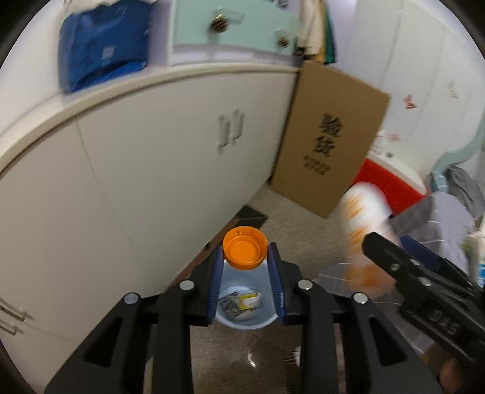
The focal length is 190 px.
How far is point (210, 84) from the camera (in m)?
0.356
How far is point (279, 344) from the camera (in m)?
0.607
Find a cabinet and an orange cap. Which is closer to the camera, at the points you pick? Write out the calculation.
Cabinet: at (152, 170), depth: about 35.0 cm
Orange cap: at (245, 252), depth: about 12.0 cm
Compare the depths: 12.0 < 35.0
Closer: orange cap
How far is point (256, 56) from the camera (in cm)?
57.2
